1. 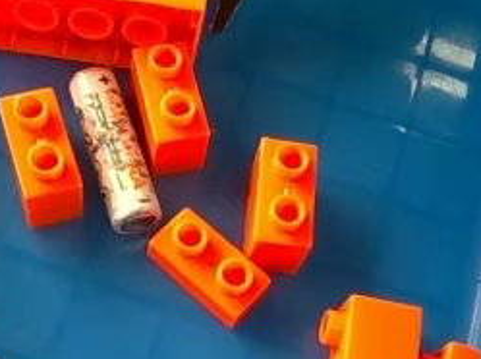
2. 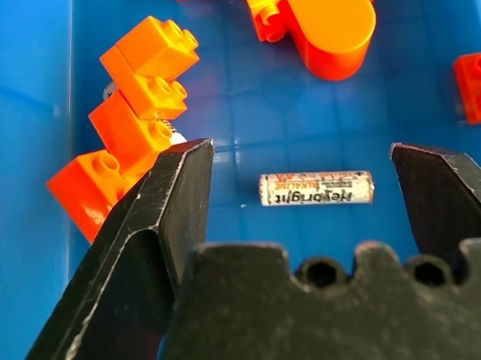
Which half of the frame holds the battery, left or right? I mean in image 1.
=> Left.
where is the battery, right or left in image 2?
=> Right.
